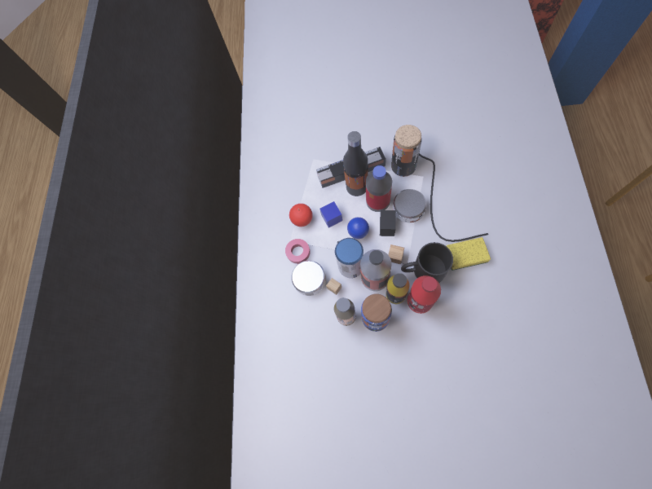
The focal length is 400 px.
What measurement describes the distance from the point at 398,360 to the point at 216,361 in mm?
597

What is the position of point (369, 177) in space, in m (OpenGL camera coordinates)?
(0.105, 0.162, -0.973)

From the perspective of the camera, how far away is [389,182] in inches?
38.10

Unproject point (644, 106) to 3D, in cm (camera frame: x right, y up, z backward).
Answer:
(163.1, 70.8, -206.4)

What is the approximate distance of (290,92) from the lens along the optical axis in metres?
1.24

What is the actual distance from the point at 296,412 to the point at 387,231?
1.588ft

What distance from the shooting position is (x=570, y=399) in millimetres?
879

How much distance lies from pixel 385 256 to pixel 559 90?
1703mm

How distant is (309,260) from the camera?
1.01 metres

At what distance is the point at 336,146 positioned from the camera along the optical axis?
1159mm

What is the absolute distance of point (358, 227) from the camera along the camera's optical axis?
100.5 cm

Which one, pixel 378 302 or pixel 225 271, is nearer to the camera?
pixel 378 302

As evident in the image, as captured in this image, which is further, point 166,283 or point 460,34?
point 460,34

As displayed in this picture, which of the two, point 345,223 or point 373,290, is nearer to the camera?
point 373,290

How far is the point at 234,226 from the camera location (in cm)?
153.9

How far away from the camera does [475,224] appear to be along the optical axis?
3.402ft

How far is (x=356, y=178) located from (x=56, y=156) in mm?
623
